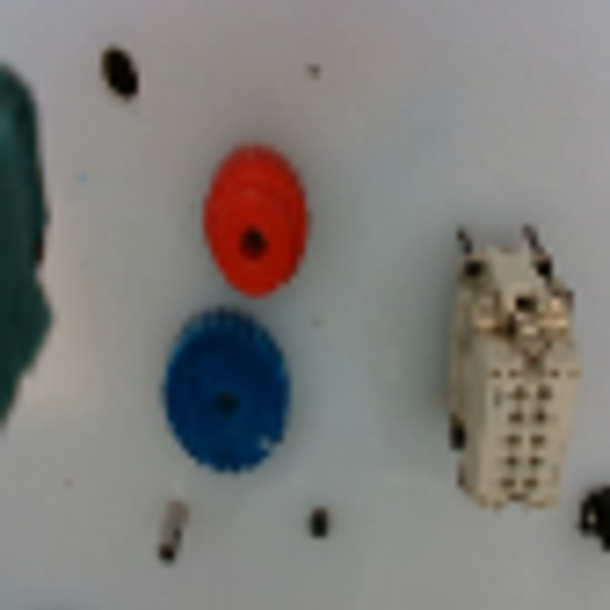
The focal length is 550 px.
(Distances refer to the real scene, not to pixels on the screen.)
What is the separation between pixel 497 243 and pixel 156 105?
215mm

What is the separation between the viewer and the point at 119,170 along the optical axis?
31.3 centimetres

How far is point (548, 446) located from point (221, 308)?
0.202 metres

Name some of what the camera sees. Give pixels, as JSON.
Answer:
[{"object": "dark teal-green mass", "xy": [18, 221]}]

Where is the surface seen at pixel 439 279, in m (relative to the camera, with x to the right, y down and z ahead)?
(0.078, -0.015, 0.322)

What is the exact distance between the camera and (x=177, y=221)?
319 millimetres

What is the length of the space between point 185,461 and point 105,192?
189 millimetres

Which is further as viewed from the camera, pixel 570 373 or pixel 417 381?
pixel 417 381

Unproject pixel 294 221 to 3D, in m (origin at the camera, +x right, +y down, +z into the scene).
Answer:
(-0.008, -0.044, 0.289)

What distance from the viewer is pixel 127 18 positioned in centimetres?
28.4

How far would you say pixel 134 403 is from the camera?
355mm

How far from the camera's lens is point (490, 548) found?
375 millimetres

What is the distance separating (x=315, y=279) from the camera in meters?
0.318

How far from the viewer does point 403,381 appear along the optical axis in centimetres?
34.0

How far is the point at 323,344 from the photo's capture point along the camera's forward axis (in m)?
0.331

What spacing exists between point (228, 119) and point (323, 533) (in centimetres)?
28.4

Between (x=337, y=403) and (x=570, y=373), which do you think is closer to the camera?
(x=570, y=373)
